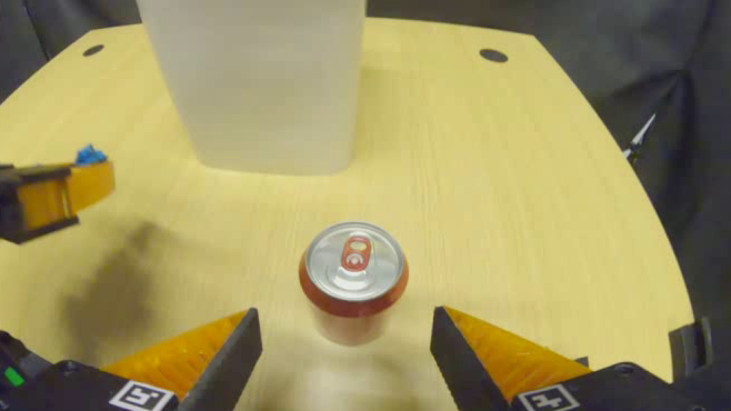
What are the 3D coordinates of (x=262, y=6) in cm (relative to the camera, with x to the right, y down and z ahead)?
(-7.3, -15.8, 20.7)

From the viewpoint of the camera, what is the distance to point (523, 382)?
0.288 ft

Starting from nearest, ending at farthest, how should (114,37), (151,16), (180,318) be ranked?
(151,16) → (180,318) → (114,37)

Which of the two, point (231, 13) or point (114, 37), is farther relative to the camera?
point (114, 37)

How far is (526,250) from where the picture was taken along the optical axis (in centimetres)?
31.9

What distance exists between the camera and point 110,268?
0.904 ft

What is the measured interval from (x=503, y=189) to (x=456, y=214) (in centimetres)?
7.1

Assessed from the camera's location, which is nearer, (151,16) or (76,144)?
(151,16)

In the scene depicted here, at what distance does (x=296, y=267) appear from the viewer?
30.1cm

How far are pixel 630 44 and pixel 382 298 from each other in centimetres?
81.1

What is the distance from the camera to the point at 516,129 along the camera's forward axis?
0.433m

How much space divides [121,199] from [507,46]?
713mm

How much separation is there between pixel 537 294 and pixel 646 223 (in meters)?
0.199

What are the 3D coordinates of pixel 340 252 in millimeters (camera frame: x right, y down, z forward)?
(-13, 29, 191)

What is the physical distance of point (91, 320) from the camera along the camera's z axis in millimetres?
238

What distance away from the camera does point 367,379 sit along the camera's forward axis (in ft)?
0.794

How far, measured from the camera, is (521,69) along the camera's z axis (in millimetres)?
543

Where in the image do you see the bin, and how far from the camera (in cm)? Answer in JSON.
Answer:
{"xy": [254, 51], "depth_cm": 24.3}
